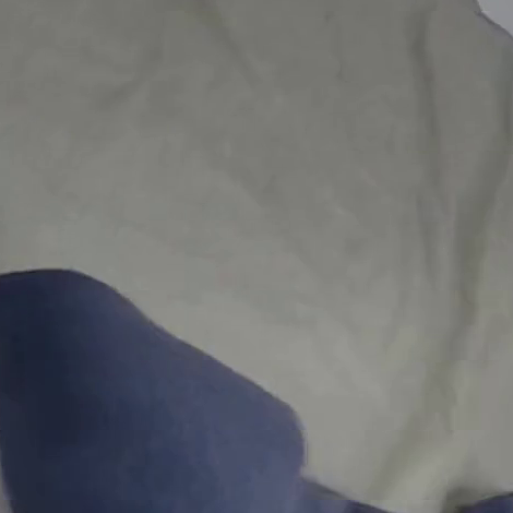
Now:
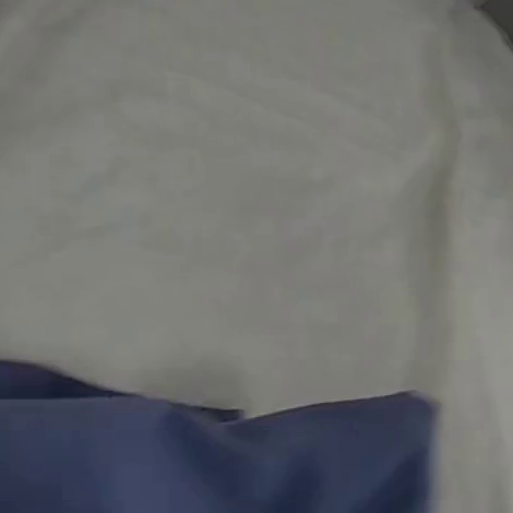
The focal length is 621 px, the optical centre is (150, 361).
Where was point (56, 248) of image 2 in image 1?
[510, 426]
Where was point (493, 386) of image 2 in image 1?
out of view
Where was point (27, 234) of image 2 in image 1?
[499, 416]
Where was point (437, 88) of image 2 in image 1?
out of view
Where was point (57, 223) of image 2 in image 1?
[508, 410]
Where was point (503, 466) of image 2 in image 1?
out of view
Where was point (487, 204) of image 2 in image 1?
out of view
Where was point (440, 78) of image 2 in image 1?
out of view
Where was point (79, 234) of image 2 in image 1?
out of view
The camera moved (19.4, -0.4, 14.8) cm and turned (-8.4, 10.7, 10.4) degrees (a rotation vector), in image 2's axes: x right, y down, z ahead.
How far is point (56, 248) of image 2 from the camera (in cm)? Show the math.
In image 1: (510, 426)
Lens distortion: too large to triangulate
Depth ≈ 23.8 cm
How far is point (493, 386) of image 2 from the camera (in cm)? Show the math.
In image 1: out of view, so can't triangulate
Depth ≈ 39.1 cm
